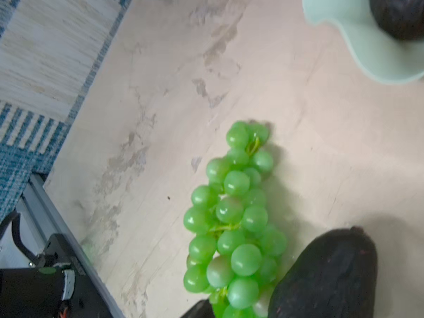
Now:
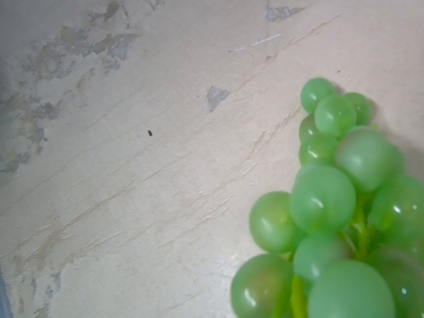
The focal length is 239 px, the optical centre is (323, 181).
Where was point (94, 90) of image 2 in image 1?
[135, 187]
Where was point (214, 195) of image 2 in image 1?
hidden
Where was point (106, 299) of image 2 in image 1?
[170, 293]
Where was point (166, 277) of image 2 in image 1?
hidden
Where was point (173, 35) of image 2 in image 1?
[166, 138]
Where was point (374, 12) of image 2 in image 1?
[261, 79]
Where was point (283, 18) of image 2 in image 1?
[218, 103]
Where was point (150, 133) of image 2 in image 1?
[169, 197]
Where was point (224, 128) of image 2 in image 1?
[204, 178]
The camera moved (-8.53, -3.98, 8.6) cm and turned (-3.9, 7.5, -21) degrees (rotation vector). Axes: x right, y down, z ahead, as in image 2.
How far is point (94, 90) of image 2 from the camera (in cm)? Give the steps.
Same point in image 1: (135, 187)
Lens distortion: small, but non-square pixels can throw off triangulation
Depth ≈ 18.5 cm
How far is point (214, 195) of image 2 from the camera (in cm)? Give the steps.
Same point in image 1: hidden, so can't triangulate
Depth ≈ 13.8 cm
